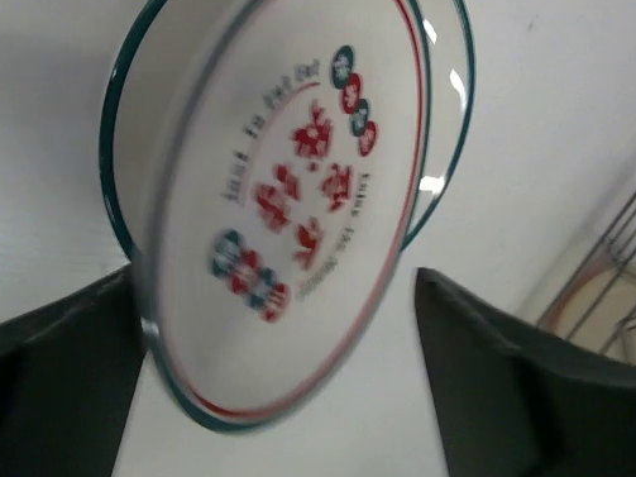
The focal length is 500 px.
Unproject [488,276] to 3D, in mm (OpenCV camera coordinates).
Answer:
(129, 29, 381)

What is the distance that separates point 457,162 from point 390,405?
0.204 m

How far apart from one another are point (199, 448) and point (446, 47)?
0.261 m

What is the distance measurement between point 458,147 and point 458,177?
0.023m

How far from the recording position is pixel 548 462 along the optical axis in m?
0.070

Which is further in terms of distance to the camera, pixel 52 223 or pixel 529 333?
pixel 52 223

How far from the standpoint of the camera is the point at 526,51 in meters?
0.283

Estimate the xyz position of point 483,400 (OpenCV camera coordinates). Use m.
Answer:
(0.031, 0.030, 0.094)

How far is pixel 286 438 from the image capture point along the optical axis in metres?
0.341

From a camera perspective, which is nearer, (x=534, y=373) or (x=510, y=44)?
(x=534, y=373)

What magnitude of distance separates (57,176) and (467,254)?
26.7 cm

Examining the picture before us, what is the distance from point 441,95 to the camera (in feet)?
0.838

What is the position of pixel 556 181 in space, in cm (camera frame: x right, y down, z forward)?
(17.7, -4.2, 36.9)

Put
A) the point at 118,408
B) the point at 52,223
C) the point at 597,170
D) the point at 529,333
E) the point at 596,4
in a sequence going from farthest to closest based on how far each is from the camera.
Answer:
1. the point at 597,170
2. the point at 596,4
3. the point at 52,223
4. the point at 118,408
5. the point at 529,333

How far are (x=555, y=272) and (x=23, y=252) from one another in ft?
1.347

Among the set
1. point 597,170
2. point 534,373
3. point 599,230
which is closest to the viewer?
point 534,373

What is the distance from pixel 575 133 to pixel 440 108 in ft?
0.490

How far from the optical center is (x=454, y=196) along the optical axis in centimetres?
31.2

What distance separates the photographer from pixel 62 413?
0.095m

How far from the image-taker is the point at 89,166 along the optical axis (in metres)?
0.183

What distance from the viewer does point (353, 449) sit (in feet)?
1.309

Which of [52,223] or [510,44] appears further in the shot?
[510,44]

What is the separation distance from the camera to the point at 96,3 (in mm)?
158
